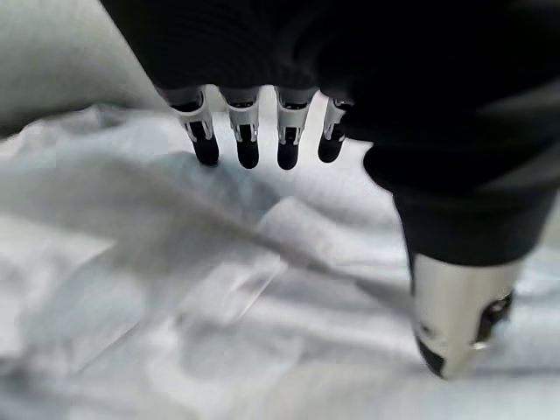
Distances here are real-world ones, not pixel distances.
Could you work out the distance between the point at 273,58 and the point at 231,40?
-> 0.010 m
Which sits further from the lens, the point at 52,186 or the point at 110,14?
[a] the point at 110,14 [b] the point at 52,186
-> b
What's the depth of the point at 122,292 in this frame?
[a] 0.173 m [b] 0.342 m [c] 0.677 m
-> a
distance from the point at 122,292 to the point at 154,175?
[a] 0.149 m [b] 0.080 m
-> b
